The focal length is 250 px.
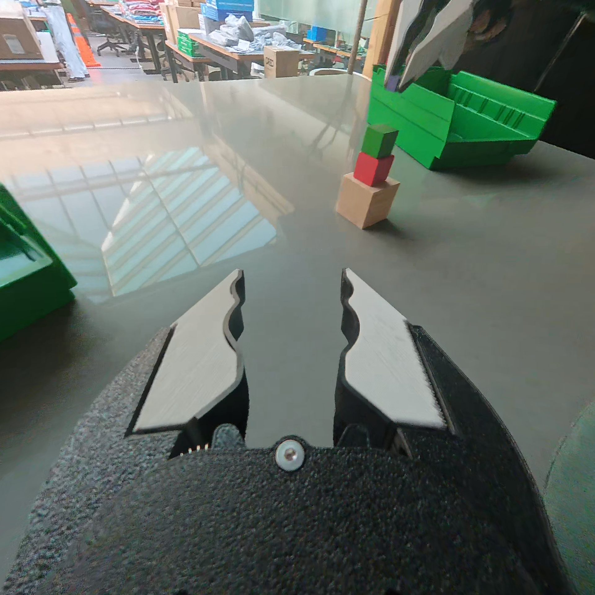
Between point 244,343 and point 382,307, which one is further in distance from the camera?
point 244,343

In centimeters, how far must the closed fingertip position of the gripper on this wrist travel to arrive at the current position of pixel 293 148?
42.8

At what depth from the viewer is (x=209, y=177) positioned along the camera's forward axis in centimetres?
38.9

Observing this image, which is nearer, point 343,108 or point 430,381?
point 430,381

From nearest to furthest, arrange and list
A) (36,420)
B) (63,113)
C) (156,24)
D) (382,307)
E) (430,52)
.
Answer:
1. (382,307)
2. (36,420)
3. (430,52)
4. (63,113)
5. (156,24)

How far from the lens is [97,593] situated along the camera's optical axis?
3.6cm

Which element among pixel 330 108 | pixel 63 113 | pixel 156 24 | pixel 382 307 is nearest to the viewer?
pixel 382 307

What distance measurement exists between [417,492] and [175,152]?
1.763ft

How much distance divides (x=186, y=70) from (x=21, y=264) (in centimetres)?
590.9

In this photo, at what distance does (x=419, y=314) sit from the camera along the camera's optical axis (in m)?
0.245

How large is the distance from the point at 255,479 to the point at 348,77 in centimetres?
123.2

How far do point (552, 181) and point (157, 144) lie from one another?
28.47 inches

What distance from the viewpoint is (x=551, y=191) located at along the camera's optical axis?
0.437m

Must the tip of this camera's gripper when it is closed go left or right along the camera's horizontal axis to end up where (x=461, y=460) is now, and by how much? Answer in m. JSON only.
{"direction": "right", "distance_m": 0.036}

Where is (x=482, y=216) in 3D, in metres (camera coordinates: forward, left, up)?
(0.367, -0.272, 0.119)

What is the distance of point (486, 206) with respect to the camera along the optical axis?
387 millimetres

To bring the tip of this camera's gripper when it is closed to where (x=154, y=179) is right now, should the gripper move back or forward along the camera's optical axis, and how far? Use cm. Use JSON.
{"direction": "forward", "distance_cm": 21.9}

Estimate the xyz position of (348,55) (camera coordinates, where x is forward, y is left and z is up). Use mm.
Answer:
(3933, -798, 3816)

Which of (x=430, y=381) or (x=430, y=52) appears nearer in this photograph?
(x=430, y=381)

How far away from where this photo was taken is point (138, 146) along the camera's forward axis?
17.35 inches

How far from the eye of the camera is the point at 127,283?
0.804 ft

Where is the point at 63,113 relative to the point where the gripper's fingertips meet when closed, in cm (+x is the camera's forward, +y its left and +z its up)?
(35.7, 47.9, 36.1)

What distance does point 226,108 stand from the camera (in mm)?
609

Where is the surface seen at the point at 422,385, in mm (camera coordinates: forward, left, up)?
(72, -36, -25)

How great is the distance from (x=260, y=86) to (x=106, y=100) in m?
0.419

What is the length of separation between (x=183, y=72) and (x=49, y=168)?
5.592 meters

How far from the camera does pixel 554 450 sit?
0.175 m
